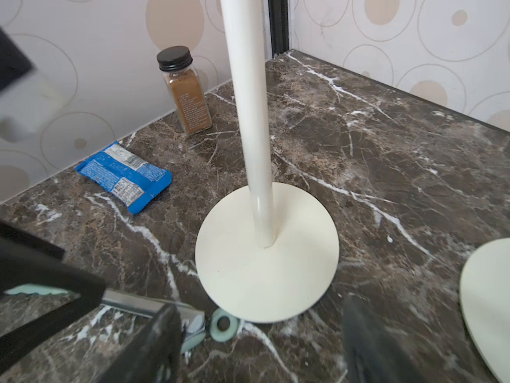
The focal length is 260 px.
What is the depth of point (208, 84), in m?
0.549
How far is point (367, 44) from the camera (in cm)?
45.6
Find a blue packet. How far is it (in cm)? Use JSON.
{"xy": [127, 177], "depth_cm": 32.8}
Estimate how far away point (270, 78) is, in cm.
48.1
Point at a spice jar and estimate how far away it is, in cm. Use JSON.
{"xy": [174, 59], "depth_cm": 32.2}
